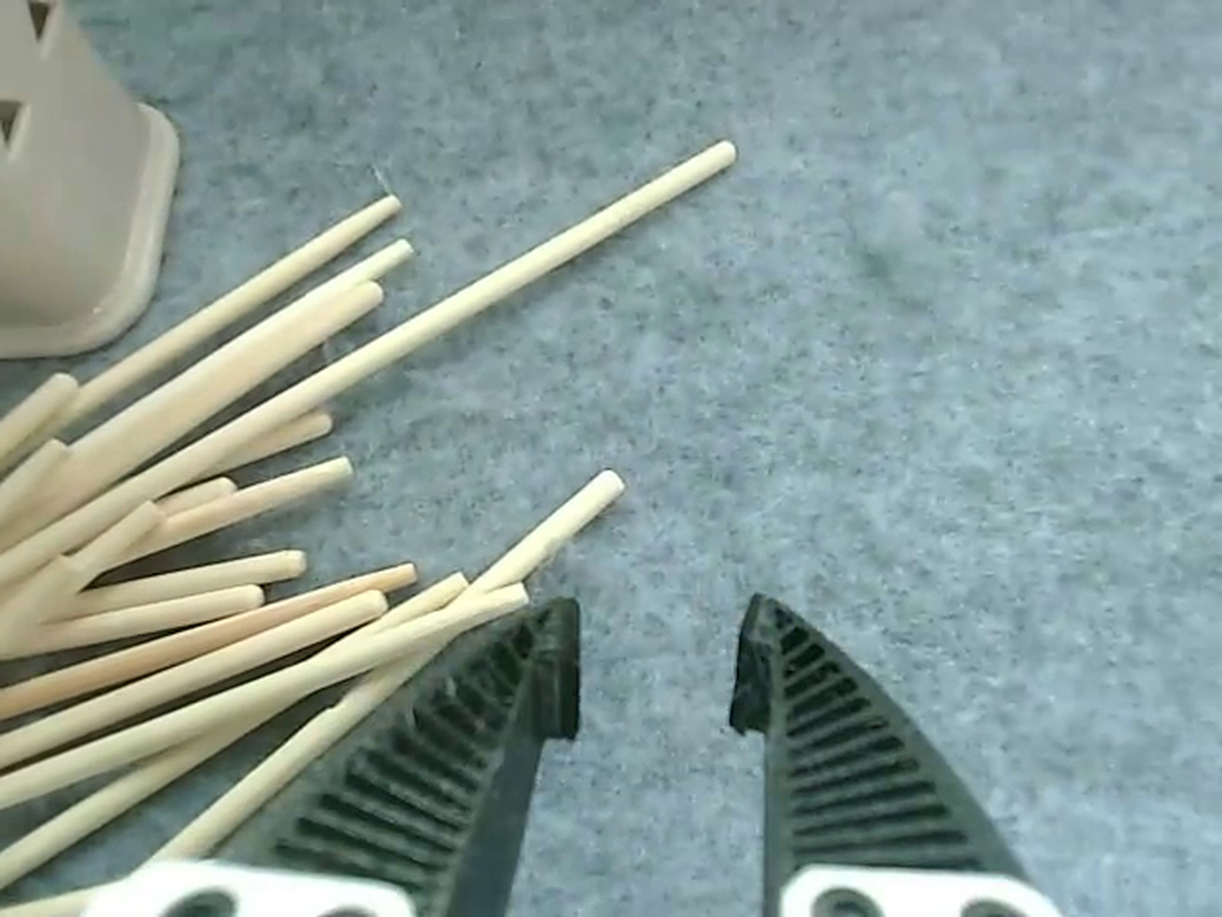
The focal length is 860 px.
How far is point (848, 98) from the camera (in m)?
0.212
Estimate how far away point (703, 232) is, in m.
0.198
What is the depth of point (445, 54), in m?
0.223
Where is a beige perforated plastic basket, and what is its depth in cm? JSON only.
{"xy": [86, 153], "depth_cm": 17.4}
